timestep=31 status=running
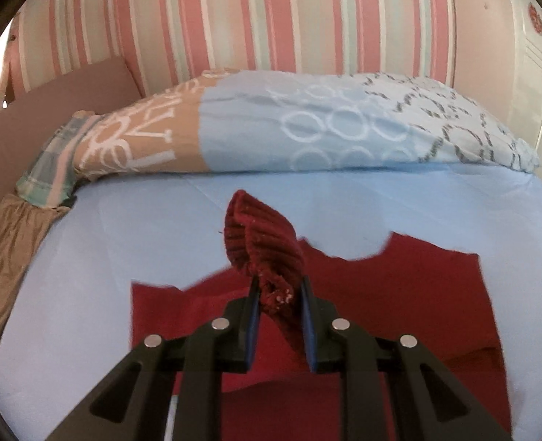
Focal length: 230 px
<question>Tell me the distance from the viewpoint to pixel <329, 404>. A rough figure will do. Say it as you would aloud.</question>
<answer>Seven inches.</answer>
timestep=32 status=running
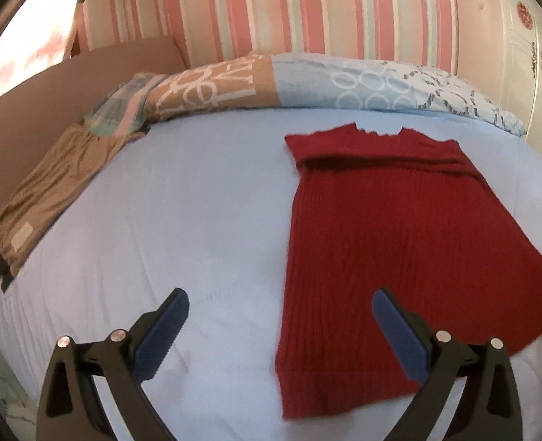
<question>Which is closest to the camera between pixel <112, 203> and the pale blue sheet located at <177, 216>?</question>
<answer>The pale blue sheet located at <177, 216>.</answer>
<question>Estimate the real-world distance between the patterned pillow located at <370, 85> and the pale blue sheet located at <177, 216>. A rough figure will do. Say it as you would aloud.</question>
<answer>Twenty-eight inches.</answer>
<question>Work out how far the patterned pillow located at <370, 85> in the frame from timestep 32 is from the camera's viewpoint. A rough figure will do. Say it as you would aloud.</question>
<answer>Twenty-four inches.</answer>
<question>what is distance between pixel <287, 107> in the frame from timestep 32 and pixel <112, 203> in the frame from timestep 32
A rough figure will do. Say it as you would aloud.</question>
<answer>Twenty-four inches.</answer>
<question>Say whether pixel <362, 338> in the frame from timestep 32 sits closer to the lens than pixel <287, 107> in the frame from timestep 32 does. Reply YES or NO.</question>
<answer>YES.</answer>
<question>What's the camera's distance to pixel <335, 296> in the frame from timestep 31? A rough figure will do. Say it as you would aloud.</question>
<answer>Ten inches.</answer>
